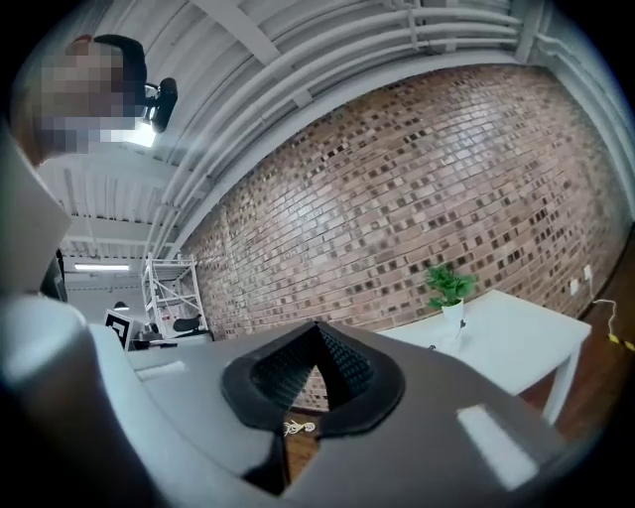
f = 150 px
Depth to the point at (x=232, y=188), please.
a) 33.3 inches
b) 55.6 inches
b) 55.6 inches
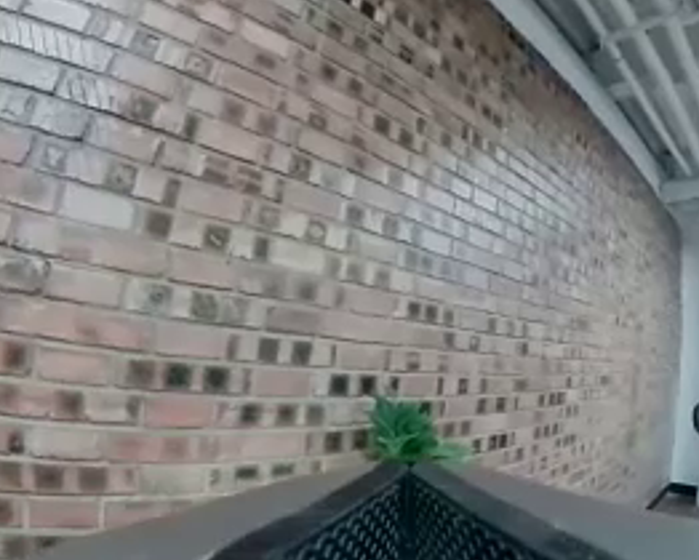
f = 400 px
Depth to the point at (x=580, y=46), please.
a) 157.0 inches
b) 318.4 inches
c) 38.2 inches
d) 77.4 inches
d) 77.4 inches
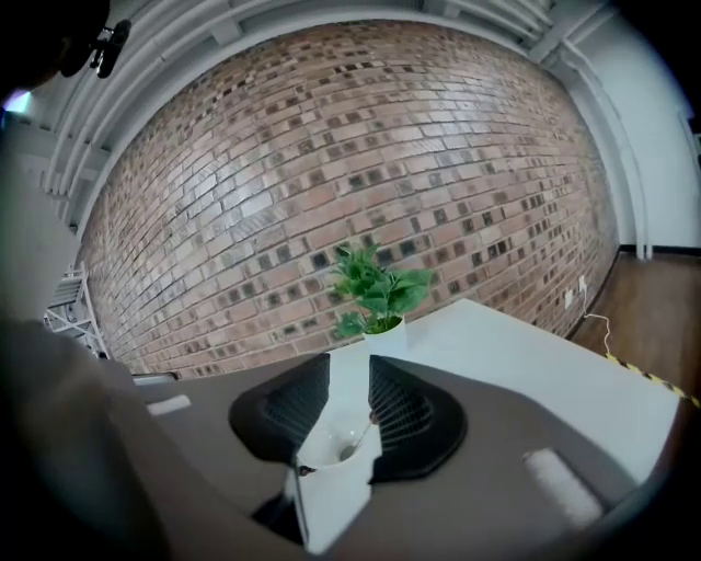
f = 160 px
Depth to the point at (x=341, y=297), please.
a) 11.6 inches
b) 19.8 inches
b) 19.8 inches
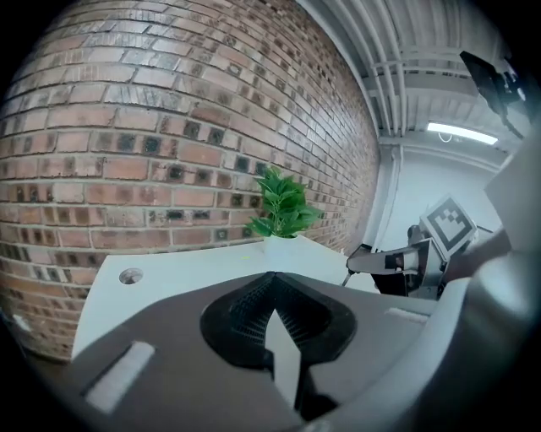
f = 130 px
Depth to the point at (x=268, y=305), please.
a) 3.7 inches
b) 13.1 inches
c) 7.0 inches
a) 3.7 inches
